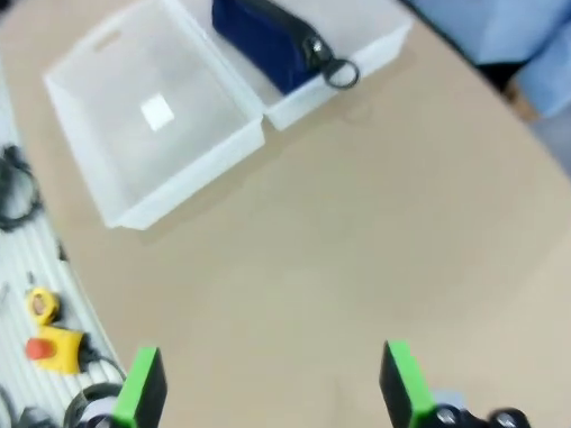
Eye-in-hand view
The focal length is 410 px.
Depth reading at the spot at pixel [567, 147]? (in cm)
About 132.1 cm.
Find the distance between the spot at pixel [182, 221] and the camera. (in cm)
About 49.4 cm.
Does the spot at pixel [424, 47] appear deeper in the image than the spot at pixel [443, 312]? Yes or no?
Yes.
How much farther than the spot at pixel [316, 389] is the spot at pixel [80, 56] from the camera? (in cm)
About 9.7 cm.
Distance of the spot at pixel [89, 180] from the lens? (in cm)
About 44.5 cm.
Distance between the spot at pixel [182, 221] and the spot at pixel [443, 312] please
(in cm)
About 32.5 cm.
